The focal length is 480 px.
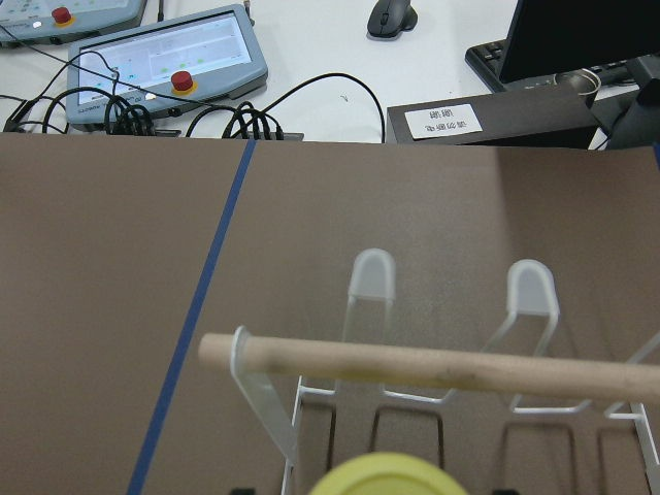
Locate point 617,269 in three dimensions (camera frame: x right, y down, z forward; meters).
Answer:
(0.231, 0.019, 0.384)

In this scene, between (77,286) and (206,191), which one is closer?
(77,286)

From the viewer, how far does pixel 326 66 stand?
2.460ft

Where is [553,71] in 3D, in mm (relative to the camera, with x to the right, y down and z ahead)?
(227, -179, 487)

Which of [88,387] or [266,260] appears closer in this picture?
[88,387]

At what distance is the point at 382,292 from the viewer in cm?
21.0

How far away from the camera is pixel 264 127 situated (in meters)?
0.596

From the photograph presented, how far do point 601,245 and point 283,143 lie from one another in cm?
31.4

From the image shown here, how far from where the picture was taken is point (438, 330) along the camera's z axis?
36.5cm

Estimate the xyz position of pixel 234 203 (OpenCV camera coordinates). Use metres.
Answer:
(-0.093, -0.041, 0.457)

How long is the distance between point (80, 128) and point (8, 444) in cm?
48.2

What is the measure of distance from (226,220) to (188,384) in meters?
0.156

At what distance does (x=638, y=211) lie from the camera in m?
0.415

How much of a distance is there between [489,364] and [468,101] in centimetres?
47.0

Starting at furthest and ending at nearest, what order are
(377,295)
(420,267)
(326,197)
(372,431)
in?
(326,197) → (420,267) → (372,431) → (377,295)

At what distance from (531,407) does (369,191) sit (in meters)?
0.230

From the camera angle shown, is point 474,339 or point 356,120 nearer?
point 474,339

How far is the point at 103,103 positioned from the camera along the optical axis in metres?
0.682

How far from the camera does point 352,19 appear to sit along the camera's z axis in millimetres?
823

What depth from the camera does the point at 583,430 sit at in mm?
314

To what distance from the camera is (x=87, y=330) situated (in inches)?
15.26

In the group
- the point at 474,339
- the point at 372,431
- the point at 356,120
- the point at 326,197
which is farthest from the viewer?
the point at 356,120

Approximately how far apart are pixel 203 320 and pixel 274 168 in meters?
0.174
